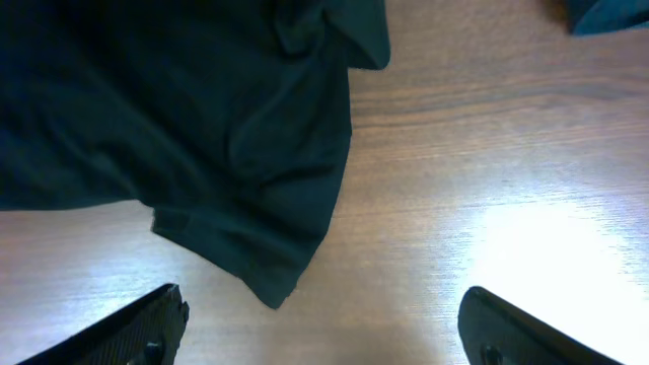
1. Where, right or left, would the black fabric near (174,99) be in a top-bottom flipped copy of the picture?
left
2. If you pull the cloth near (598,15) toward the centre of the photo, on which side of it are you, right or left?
left
